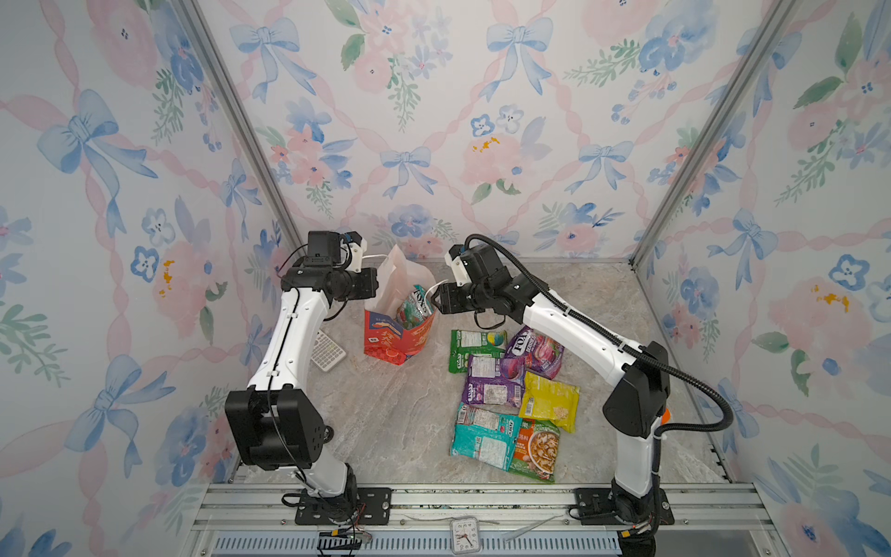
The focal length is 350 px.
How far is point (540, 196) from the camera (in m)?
1.073
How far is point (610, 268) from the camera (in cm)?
121.8
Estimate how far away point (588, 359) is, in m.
0.539
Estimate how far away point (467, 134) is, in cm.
93.4
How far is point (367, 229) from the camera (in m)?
1.167
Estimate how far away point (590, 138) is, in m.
0.940
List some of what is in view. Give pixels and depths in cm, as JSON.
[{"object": "white calculator", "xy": [327, 353], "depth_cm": 98.0}, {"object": "yellow snack packet", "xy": [541, 395], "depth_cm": 88.2}]
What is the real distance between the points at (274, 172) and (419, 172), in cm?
41.7
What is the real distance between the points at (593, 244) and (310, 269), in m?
0.990
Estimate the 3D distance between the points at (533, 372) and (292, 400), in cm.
66.4
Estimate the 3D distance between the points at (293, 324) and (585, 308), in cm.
89.0
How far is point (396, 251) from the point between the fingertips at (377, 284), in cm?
11.0
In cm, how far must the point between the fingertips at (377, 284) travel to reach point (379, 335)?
13.5
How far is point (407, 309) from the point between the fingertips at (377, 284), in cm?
14.6
